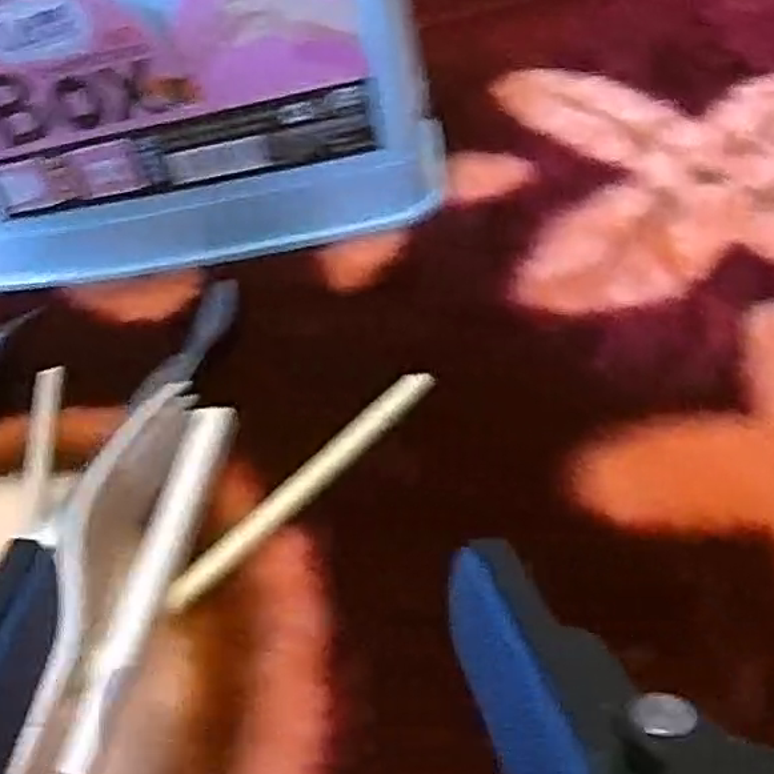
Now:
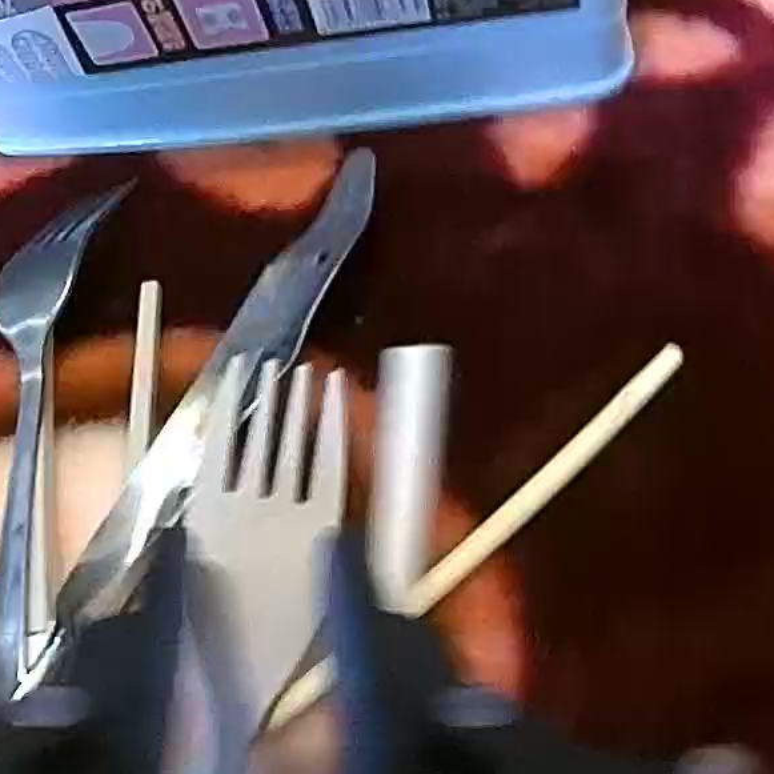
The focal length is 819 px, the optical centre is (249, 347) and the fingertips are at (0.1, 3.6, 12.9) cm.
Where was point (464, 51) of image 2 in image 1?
[293, 191]
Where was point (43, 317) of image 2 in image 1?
out of view
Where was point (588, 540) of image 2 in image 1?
[375, 537]
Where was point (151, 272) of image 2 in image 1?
[50, 363]
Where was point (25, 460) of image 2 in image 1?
out of view
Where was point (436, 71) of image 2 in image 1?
[274, 209]
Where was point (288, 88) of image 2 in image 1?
[161, 229]
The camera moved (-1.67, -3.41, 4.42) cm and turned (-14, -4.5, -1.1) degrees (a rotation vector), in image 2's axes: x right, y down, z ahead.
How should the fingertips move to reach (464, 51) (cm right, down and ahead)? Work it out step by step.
In image 1: (293, 191)
Lens distortion: too large to triangulate
Depth by eye ≈ 17.7 cm
Right of the camera ≈ 5.0 cm
Down from the camera ≈ -6.9 cm
Offset = (right, down, depth) - fingertips = (5.0, -6.9, 17.7) - (0.1, 3.6, 12.9) = (4.9, -10.5, 4.8) cm
Between the fingers? no
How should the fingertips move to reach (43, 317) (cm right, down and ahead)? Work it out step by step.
In image 1: out of view, so can't triangulate
Depth by eye ≈ 17.8 cm
Right of the camera = (x - centre x) × depth / focal length = (43 - 249) × 17.8 / 819 = -4.5 cm
Down from the camera = (y - centre y) × depth / focal length = (317 - 347) × 17.8 / 819 = -0.7 cm
Offset = (right, down, depth) - fingertips = (-4.5, -0.7, 17.8) - (0.1, 3.6, 12.9) = (-4.6, -4.3, 4.9) cm
Between the fingers? no
